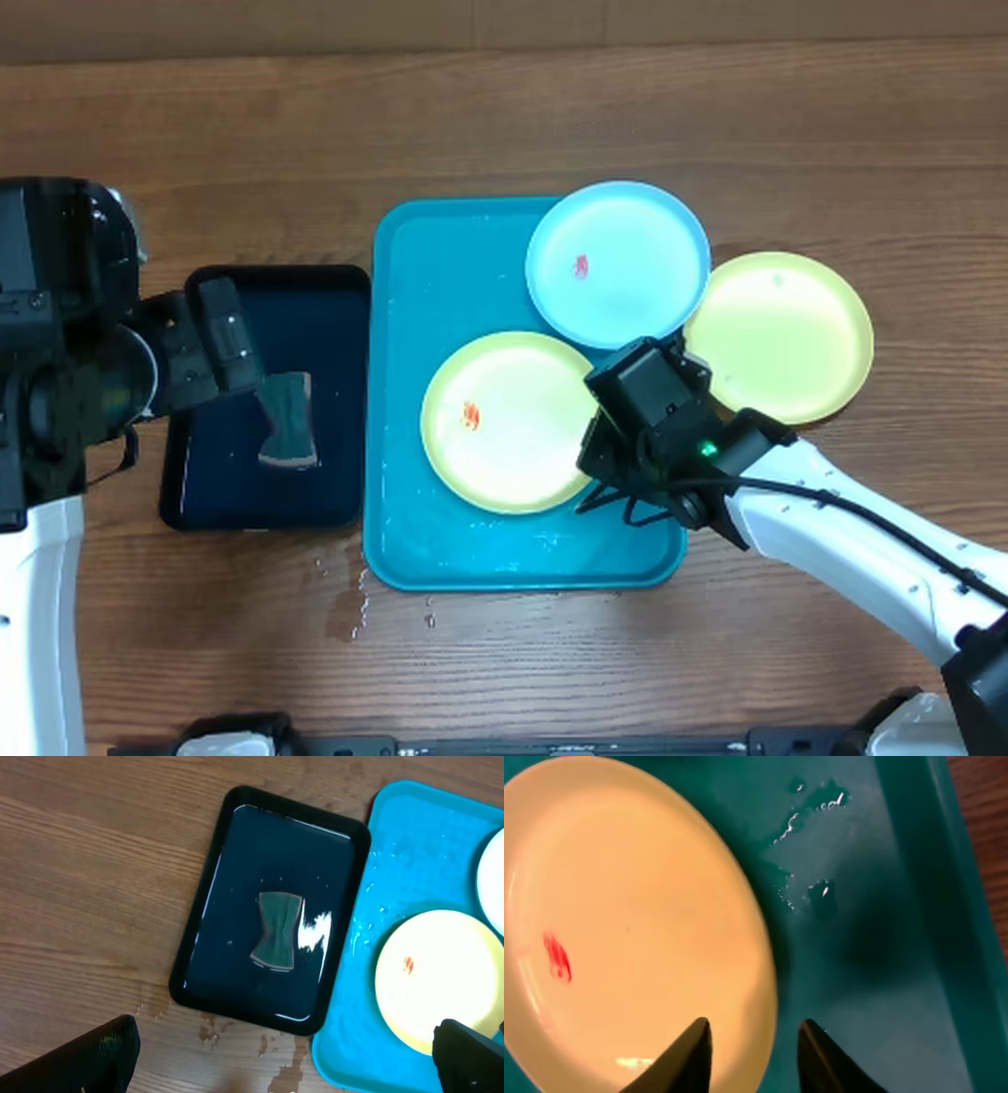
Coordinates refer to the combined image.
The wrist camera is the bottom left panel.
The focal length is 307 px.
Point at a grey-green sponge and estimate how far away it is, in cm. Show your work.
Location: (277, 930)
Edges: (270, 968), (281, 891)
Size in the image = √((281 − 270)² + (968 − 891)²) = 78 px
Physical size ≈ 9.9 cm
Depth = focal length × physical size ÷ size in the image = 307 × 9.9 ÷ 78 = 39.0 cm
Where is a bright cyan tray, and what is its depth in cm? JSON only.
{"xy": [412, 866], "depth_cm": 41.8}
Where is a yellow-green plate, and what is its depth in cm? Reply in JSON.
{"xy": [444, 978], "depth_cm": 40.9}
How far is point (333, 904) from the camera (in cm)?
40.2
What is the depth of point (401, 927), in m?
0.404
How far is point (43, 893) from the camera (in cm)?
37.2
